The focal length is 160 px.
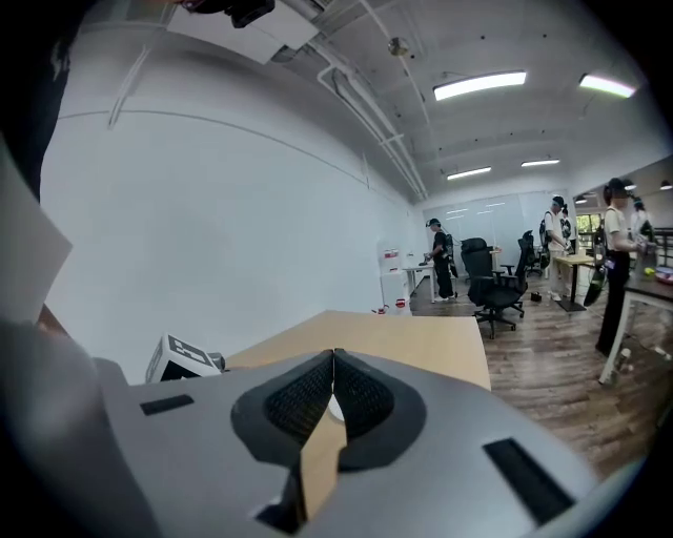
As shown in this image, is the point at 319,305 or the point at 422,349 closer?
the point at 422,349

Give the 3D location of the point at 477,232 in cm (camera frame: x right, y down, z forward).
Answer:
(398.8, -109.3, 348.0)

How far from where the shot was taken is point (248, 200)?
2.612 feet

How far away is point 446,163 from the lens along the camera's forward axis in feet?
11.342

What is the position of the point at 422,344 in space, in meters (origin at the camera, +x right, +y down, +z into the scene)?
(0.355, 0.293, 0.566)

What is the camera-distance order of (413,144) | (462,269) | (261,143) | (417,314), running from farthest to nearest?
(462,269) → (413,144) → (417,314) → (261,143)

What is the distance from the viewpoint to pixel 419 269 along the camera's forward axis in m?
2.771

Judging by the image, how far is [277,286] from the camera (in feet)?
3.008

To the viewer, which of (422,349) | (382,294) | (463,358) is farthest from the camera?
(382,294)

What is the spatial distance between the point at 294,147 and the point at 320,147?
0.374m

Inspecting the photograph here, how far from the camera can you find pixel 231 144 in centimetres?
69.1

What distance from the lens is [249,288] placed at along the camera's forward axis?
783mm

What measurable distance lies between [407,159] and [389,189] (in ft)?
2.287

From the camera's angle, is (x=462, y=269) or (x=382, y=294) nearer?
(x=382, y=294)

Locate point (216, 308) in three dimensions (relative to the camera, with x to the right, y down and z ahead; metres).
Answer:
(-0.557, 0.172, 0.638)

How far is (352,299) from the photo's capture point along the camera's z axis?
5.043 feet

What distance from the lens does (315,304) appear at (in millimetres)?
1155

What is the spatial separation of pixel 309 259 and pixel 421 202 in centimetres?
469.4

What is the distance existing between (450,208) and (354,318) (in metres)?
4.790

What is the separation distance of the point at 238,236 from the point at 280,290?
39.0 centimetres

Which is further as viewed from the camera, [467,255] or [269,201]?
[467,255]

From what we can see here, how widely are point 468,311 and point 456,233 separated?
284.3 cm

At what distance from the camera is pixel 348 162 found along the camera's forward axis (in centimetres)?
171.8
